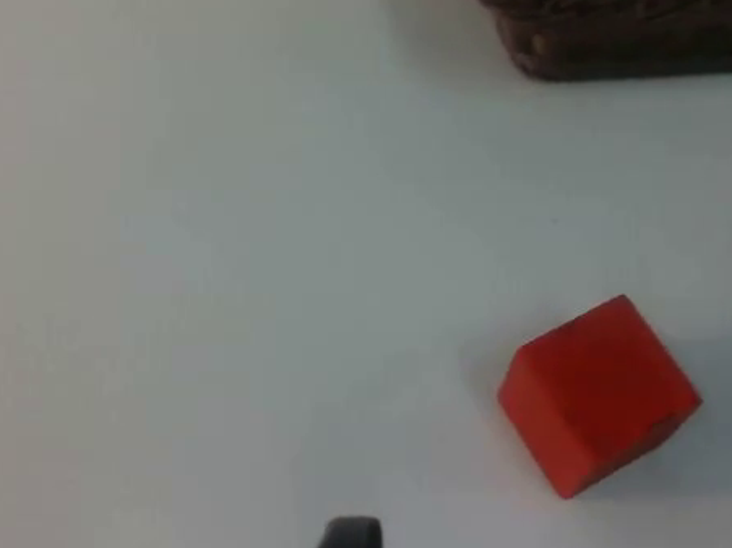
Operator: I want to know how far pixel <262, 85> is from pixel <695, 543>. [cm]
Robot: 27
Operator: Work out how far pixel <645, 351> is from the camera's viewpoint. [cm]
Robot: 35
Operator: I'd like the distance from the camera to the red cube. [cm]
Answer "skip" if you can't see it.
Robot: 34
